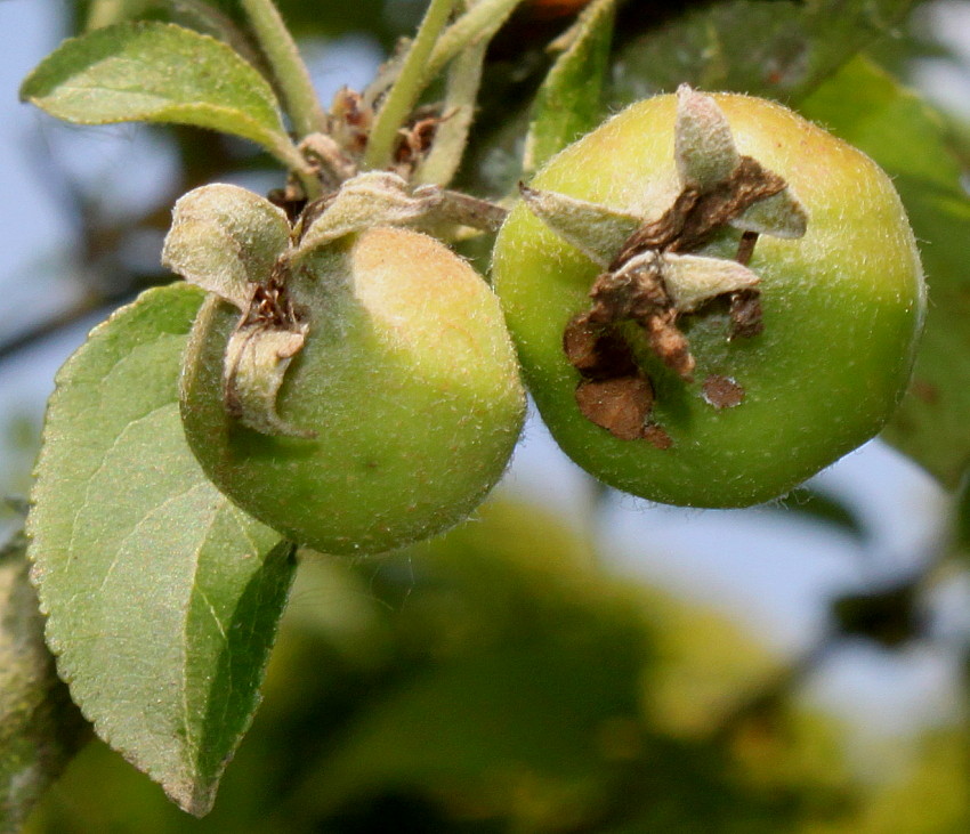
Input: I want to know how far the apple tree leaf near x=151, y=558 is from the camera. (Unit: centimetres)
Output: Approximately 13.1 cm.
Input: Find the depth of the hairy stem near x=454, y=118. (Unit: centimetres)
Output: About 15.0 cm.
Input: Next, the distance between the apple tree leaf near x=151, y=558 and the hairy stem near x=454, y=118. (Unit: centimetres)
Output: Best guess: 4.3 cm.
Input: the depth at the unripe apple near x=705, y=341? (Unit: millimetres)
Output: That's 117 mm.
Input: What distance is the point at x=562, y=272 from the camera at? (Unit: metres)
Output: The point at x=562, y=272 sits about 0.120 m away.
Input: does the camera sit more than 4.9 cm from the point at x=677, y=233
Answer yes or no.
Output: Yes.
